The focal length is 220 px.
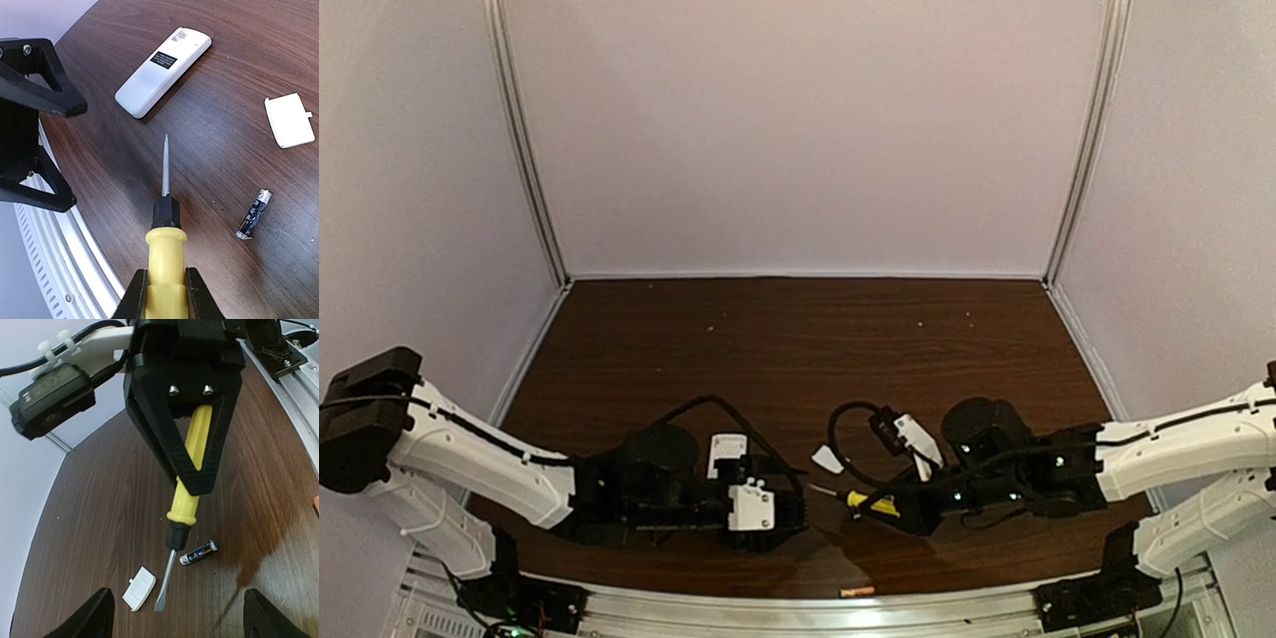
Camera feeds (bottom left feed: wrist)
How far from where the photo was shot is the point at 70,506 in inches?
20.38

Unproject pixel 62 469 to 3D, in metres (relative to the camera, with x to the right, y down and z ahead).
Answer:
(-0.339, -0.033, 0.737)

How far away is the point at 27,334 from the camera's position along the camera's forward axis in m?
0.509

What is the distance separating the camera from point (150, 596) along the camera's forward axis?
230 mm

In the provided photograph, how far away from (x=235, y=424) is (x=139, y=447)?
0.671ft

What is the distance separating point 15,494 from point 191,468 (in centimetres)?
70.5

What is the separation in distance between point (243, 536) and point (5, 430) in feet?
2.699

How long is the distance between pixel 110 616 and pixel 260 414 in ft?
0.948

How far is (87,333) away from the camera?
11.0 cm

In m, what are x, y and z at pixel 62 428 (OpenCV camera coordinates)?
(-0.375, -0.194, 0.799)

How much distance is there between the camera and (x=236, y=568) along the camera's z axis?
0.188 m

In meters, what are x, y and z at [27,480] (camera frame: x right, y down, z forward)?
(-0.458, 0.003, 0.686)

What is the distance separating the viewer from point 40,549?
511mm

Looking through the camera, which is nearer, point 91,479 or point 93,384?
point 93,384

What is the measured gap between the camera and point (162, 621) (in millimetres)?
202

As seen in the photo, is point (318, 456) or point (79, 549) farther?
point (79, 549)

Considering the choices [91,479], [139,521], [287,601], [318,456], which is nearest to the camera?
[287,601]

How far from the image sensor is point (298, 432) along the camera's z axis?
0.724ft

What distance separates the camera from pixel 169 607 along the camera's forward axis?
0.680 feet

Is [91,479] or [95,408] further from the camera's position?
[95,408]

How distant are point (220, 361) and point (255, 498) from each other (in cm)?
15.0

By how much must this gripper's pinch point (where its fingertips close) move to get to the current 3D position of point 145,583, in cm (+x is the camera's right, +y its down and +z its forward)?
(-2.5, 6.6, 15.1)

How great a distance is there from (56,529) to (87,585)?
0.236 m

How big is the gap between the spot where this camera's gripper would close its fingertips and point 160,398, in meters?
0.104

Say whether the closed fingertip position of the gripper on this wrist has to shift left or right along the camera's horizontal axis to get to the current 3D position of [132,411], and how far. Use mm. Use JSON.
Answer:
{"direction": "left", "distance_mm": 27}

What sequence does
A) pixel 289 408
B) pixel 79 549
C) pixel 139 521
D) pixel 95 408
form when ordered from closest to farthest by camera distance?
pixel 289 408, pixel 139 521, pixel 79 549, pixel 95 408

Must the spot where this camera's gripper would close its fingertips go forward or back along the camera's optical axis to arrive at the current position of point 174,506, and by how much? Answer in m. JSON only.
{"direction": "forward", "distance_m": 0.048}
